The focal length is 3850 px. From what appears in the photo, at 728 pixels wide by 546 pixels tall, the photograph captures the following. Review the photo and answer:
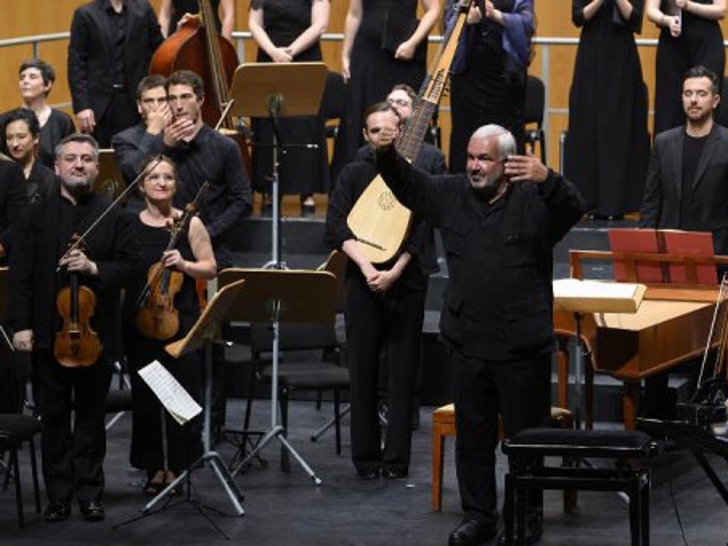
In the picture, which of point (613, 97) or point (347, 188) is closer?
point (347, 188)

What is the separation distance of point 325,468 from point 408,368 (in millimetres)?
757

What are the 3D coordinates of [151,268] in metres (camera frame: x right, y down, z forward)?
(-0.82, -0.02, 14.90)

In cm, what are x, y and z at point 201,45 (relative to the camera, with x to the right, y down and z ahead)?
(-81, -113, 1919)

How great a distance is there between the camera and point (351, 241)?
51.8ft

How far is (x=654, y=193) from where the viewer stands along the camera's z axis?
17.0 metres

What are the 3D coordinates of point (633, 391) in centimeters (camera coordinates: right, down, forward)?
(110, 48, 1565)

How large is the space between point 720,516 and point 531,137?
7124mm

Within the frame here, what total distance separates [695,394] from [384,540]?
4.14ft

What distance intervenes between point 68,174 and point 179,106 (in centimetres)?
175

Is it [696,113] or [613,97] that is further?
[613,97]

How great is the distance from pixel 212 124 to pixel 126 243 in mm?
4964

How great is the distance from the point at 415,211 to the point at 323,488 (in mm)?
1939

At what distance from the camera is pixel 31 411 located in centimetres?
1848

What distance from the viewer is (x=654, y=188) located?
16960mm

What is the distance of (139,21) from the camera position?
21.1m

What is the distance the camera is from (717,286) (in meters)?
15.6

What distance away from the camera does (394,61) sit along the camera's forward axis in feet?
67.2

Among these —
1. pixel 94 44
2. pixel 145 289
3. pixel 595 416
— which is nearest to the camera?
pixel 145 289

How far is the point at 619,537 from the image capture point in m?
14.0

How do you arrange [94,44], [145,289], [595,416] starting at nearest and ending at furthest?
1. [145,289]
2. [595,416]
3. [94,44]

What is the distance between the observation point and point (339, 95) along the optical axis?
2210cm
